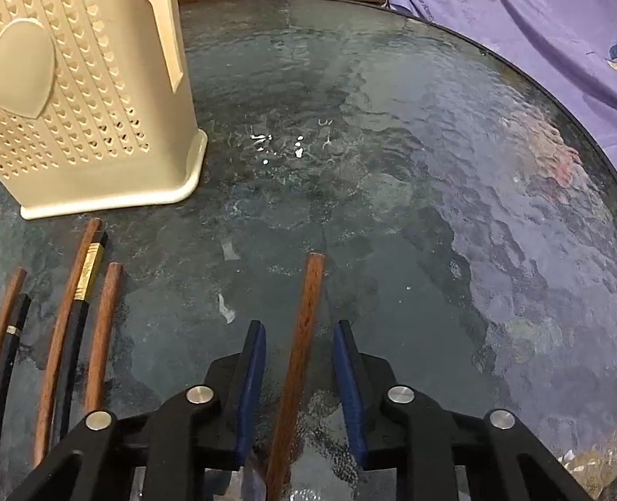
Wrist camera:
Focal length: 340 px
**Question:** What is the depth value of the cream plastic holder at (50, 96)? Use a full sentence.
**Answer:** Looking through the camera, the cream plastic holder at (50, 96) is about 10.6 centimetres away.

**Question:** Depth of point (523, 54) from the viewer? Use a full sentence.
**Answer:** Relative to the camera, point (523, 54) sits at a depth of 43.6 centimetres.

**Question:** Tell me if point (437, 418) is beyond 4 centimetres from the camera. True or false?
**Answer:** True.

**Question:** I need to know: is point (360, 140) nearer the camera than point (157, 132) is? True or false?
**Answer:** False.

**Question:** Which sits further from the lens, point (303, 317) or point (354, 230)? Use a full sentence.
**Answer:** Between point (354, 230) and point (303, 317), the more distant from the lens is point (354, 230).

